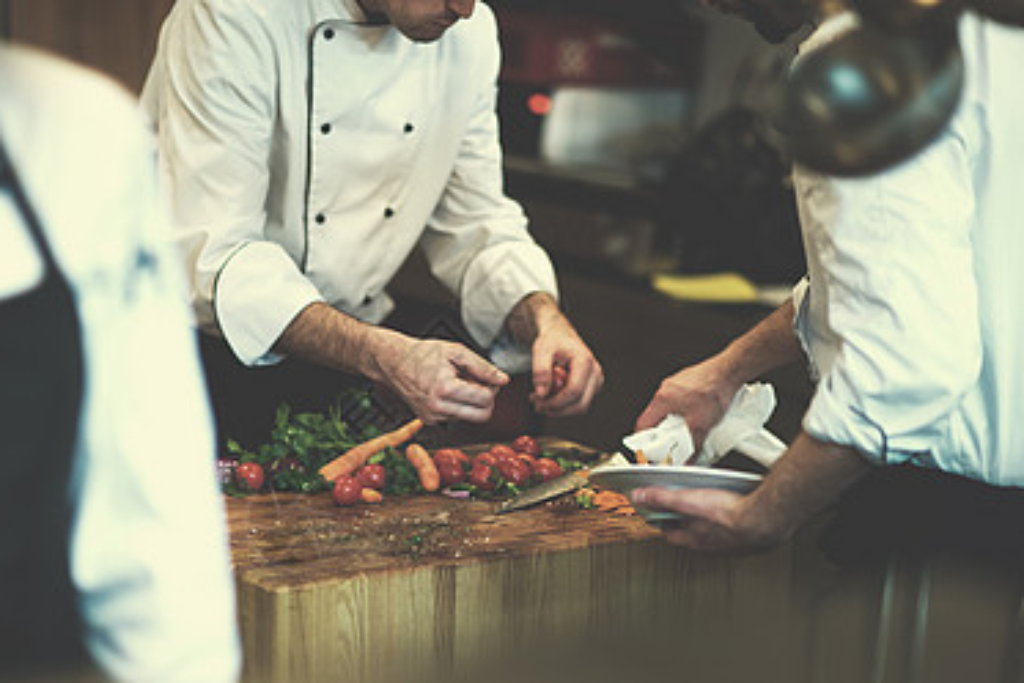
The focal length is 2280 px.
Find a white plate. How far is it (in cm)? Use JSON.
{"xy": [671, 481], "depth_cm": 281.3}
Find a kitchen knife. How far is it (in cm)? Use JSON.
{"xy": [555, 486], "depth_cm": 315.2}
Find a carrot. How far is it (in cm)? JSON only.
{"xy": [369, 451], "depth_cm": 325.3}
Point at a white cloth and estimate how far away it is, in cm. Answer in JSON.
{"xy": [720, 437], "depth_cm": 322.4}
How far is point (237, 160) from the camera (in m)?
3.306
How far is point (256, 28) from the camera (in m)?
3.301
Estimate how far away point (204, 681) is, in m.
2.059
